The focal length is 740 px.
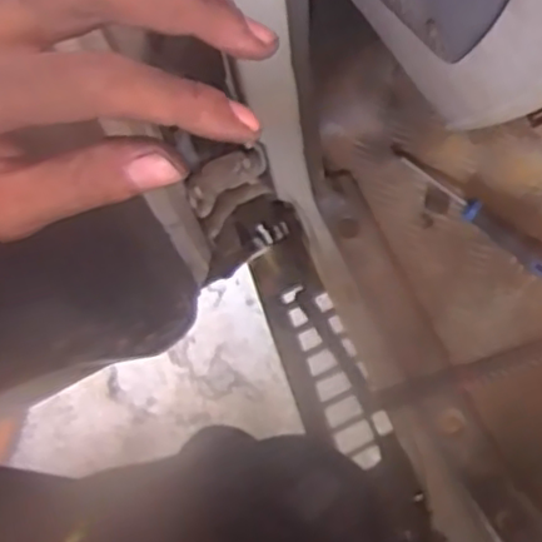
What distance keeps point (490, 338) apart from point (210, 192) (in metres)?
0.309

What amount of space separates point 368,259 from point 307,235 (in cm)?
10.7

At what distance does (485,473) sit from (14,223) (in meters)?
0.525

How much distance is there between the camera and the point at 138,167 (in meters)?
0.243

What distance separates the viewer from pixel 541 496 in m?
0.631

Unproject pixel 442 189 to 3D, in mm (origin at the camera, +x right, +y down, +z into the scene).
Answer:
(179, -85, 750)

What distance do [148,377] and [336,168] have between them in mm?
956

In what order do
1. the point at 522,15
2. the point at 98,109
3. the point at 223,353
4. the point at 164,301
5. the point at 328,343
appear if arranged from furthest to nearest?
the point at 223,353 → the point at 328,343 → the point at 164,301 → the point at 522,15 → the point at 98,109

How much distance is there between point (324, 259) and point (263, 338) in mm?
792

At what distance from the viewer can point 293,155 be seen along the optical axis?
703 millimetres

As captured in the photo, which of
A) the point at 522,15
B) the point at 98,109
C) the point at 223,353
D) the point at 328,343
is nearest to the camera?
the point at 98,109

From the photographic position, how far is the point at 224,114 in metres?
0.236

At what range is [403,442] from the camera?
2.451ft

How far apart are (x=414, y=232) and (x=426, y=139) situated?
0.330 feet

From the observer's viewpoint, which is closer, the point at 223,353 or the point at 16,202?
the point at 16,202

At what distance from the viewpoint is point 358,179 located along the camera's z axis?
76.5 centimetres

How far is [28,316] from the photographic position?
523mm

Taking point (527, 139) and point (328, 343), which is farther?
point (328, 343)

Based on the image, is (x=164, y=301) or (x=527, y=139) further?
(x=527, y=139)

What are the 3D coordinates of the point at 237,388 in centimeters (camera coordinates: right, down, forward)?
(-6.2, 23.0, 155.2)

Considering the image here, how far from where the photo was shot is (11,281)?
48.3cm

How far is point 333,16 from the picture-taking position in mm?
543

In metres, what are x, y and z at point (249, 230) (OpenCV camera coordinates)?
(-0.023, -0.049, 0.878)
